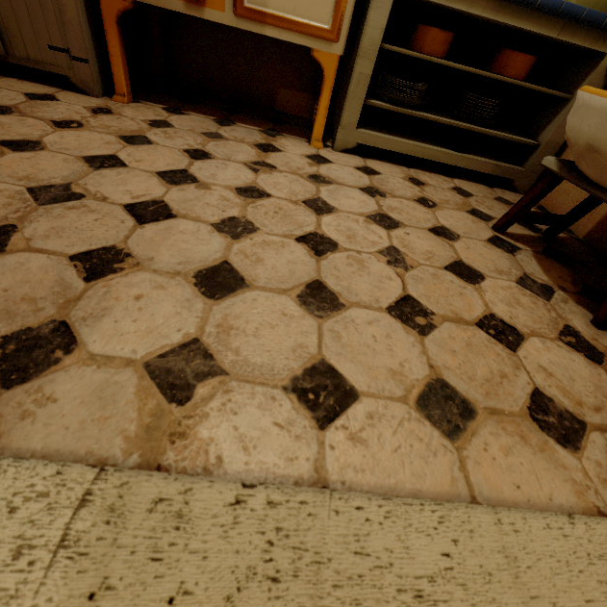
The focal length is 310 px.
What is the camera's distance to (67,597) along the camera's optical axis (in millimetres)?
351

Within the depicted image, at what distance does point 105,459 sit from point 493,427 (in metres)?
0.75

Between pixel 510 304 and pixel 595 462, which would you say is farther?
pixel 510 304

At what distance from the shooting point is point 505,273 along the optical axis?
3.86 ft

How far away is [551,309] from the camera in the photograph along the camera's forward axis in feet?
3.49

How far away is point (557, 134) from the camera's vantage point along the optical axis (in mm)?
1738

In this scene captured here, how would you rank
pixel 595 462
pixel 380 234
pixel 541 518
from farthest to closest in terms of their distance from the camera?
pixel 380 234 → pixel 595 462 → pixel 541 518

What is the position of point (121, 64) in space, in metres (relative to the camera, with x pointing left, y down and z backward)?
(0.93, -1.23, -1.58)

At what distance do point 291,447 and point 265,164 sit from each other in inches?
51.4

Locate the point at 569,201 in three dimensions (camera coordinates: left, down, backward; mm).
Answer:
(-1475, -565, -1714)

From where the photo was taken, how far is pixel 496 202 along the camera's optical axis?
176 cm

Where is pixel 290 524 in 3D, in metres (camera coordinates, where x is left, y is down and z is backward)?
(0.02, 0.32, -0.44)

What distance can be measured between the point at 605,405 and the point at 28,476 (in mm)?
1206

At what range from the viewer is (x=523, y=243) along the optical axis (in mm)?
1417

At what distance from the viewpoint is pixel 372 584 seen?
0.42m

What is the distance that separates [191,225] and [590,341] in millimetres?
1312

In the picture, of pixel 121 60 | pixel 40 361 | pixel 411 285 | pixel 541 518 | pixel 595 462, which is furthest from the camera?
pixel 121 60

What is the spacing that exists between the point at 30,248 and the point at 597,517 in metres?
1.33

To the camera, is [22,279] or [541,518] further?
[22,279]

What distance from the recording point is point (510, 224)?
1415mm

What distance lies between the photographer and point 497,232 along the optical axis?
4.76 feet

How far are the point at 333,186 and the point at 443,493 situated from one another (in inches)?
50.0
